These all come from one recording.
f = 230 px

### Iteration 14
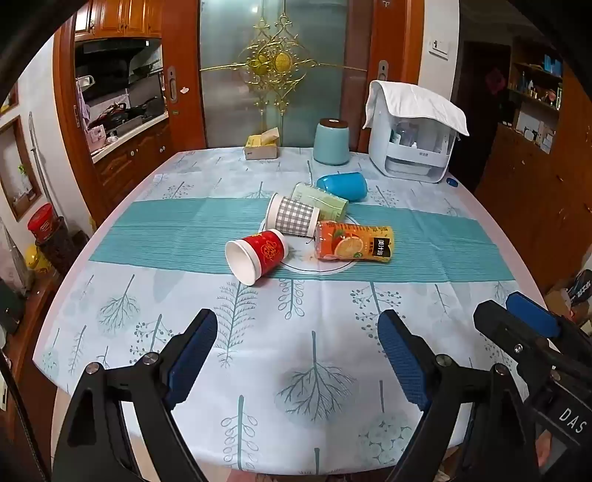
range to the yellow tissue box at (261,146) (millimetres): 658
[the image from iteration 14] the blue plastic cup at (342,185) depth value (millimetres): 481

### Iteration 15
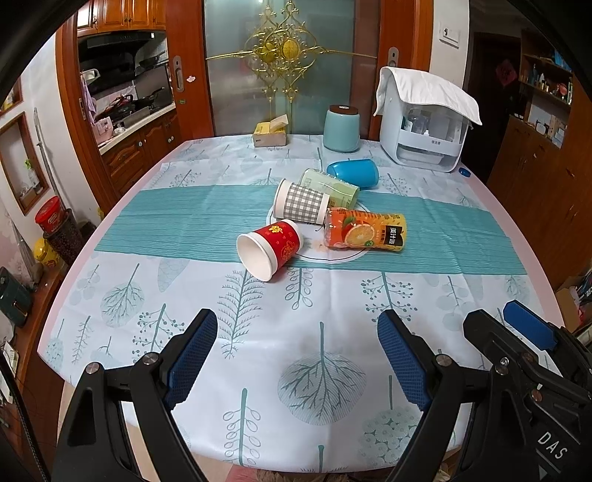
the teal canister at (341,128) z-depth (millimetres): 582
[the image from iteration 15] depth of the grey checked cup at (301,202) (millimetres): 365
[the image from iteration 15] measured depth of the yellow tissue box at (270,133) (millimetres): 631
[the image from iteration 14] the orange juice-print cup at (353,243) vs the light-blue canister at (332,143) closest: orange juice-print cup
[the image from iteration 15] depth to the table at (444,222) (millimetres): 423
